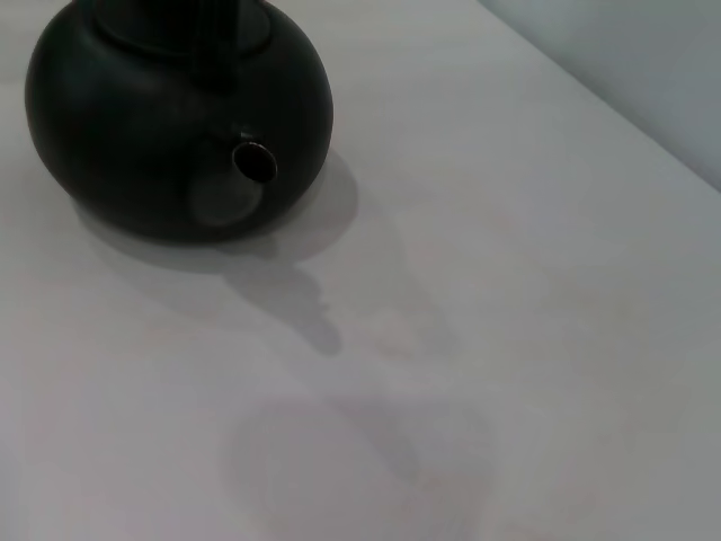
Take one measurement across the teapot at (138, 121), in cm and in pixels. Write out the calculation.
Real size ≈ 12.3 cm
Opposite edges: (28, 121), (332, 121)
Size in pixels = 332 - 28 = 304 px
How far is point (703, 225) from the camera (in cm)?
37.6
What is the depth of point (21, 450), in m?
0.229
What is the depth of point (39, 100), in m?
0.266
